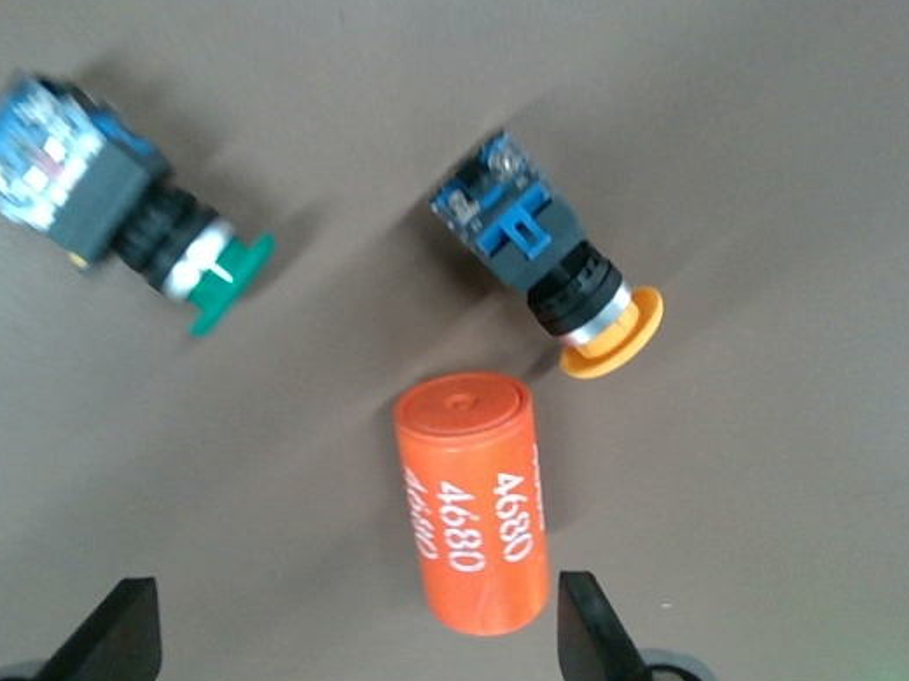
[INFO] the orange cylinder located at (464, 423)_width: 0.043 m
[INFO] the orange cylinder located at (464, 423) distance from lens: 0.208 m
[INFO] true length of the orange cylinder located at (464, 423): 0.088 m
